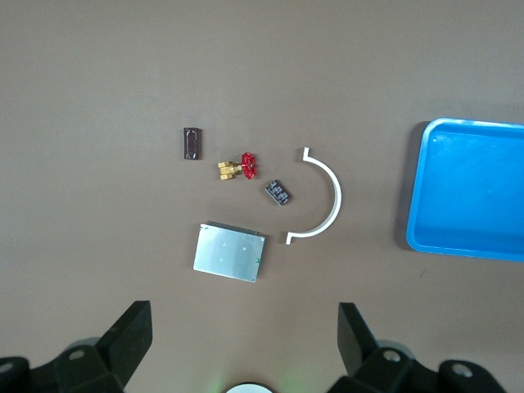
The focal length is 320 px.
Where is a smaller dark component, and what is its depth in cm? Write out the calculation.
Pixel: (278, 193)
Opposite edges: (268, 182), (287, 202)
Size in the image = sqrt((287 - 268)^2 + (202 - 182)^2) = 28 px
Real size ≈ 5.3 cm
Distance from the camera = focal length * real size / size in the image = 320 * 5.3 / 28 = 60.6 cm
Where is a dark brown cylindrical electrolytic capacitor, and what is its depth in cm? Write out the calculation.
Pixel: (193, 144)
Opposite edges: (192, 128), (192, 160)
Size in the image = 160 - 128 = 32 px
Real size ≈ 6.3 cm
Distance from the camera = focal length * real size / size in the image = 320 * 6.3 / 32 = 63.0 cm
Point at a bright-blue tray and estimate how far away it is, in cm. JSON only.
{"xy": [421, 188], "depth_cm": 63.9}
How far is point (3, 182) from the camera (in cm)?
66.8
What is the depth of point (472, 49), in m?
0.598
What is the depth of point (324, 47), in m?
0.607
